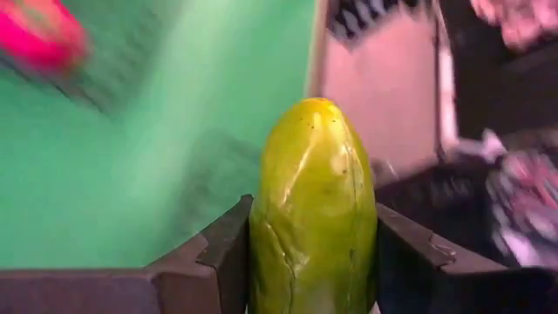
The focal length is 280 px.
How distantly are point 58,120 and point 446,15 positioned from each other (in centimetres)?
348.7

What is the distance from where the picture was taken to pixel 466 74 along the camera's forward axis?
263.6 cm

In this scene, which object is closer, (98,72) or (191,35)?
(98,72)

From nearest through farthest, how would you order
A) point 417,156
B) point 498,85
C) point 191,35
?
point 191,35 < point 417,156 < point 498,85

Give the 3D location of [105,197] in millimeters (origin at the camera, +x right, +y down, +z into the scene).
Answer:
(-189, 40, 300)

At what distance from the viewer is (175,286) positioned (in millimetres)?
42

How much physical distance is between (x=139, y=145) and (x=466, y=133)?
2833 millimetres

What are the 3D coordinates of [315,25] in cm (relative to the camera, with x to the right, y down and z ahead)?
(6.2, -24.9, 52.2)

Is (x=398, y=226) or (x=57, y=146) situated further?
(x=57, y=146)

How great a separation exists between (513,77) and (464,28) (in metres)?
0.704

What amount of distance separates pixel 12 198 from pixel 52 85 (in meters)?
0.119

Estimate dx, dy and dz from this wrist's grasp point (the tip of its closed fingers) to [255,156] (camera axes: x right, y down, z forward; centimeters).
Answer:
(-4.7, -2.4, 29.7)

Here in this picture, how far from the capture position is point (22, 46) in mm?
257

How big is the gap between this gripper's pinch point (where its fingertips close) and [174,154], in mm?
277

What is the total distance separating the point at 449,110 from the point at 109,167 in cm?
280.5

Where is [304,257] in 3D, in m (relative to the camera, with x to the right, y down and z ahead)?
(0.006, 0.025, 0.073)

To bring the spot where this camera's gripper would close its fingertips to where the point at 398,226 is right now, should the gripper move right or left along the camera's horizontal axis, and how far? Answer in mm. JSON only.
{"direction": "right", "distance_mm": 23}

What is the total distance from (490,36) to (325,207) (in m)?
3.320

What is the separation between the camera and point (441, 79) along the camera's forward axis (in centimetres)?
251.1

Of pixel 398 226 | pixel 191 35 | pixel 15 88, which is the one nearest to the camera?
pixel 398 226

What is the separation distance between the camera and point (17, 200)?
0.863 ft

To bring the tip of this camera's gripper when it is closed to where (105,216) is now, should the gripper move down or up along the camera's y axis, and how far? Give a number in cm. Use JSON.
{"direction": "down", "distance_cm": 4.1}

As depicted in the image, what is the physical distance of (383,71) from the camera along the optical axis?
2.064 m

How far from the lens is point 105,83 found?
0.320m

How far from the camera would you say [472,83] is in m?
2.585

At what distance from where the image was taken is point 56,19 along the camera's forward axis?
260 mm

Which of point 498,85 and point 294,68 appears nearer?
point 294,68
